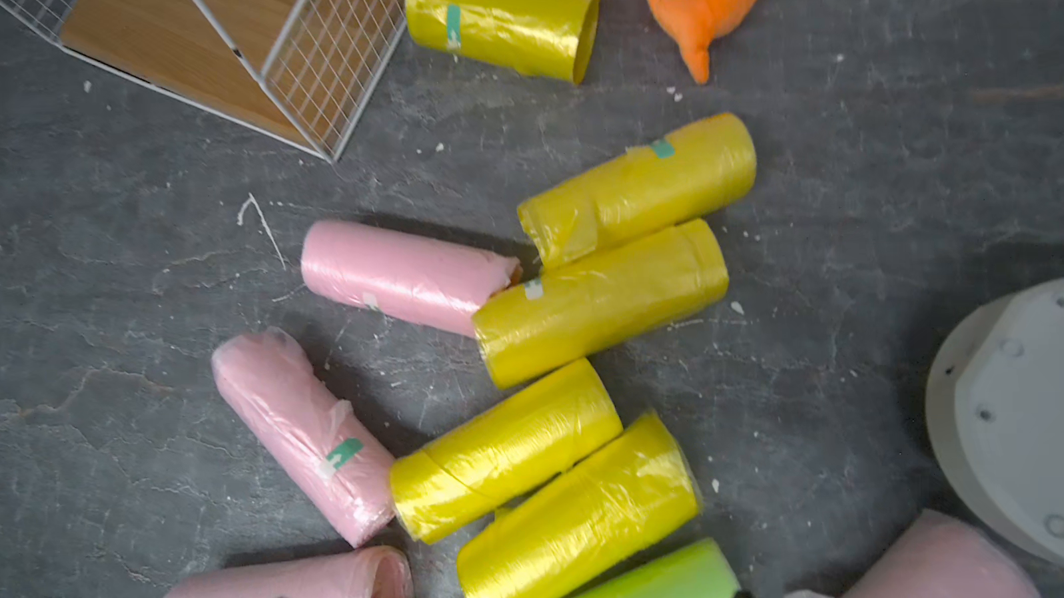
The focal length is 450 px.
### Compute the depth of the pink roll @ x=412, y=276 in camera coordinates.
10.7 inches

### Measure the pink roll @ x=412, y=276 to the yellow roll @ x=528, y=440, straight line.
4.6 inches

### Give me the longest visible dimension of the yellow roll @ x=528, y=440.
5.2 inches

### I'm curious how long the pink roll @ x=412, y=276 is.
4.9 inches

